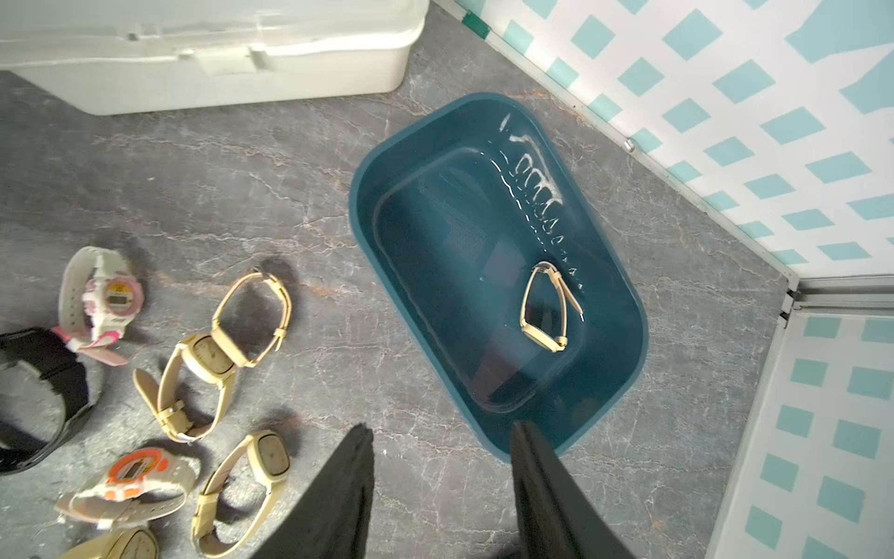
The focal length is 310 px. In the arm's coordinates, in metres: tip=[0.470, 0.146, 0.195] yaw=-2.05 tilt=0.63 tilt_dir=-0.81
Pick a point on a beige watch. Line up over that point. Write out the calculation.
Beige watch: pixel (554, 344)
Where the gripper would land: (392, 362)
Error right in the picture ≈ 0.131 m
Error up in the picture ≈ 0.016 m
Picture right, in the arm's axes = (cos(yaw), sin(yaw)) = (cos(-2.05), sin(-2.05)) = (-0.461, -0.887)
Picture up, in the arm's axes = (-sin(yaw), cos(yaw)) = (0.887, -0.461)
Move = error right * picture right + error up * picture up = 0.131 * (-0.461, -0.887) + 0.016 * (0.887, -0.461) = (-0.046, -0.124) m
Goal = tip + move = (0.470, 0.146) + (-0.046, -0.124) = (0.424, 0.022) m
Distance to move = sqrt((-0.046)^2 + (-0.124)^2) = 0.132 m
Lined up before moving (within 0.02 m)? 0.132 >= 0.02, so no
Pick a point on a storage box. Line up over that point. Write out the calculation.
Storage box: pixel (119, 57)
Where the gripper would land: (392, 362)
Error right in the picture ≈ -0.170 m
Error up in the picture ≈ 0.174 m
Picture right, in the arm's axes = (cos(yaw), sin(yaw)) = (cos(-2.05), sin(-2.05)) = (-0.461, -0.887)
Picture up, in the arm's axes = (-sin(yaw), cos(yaw)) = (0.887, -0.461)
Move = error right * picture right + error up * picture up = -0.170 * (-0.461, -0.887) + 0.174 * (0.887, -0.461) = (0.233, 0.071) m
Goal = tip + move = (0.470, 0.146) + (0.233, 0.071) = (0.703, 0.217) m
Distance to move = sqrt(0.233^2 + 0.071^2) = 0.244 m
Lined up before moving (within 0.02 m)? 0.244 >= 0.02, so no
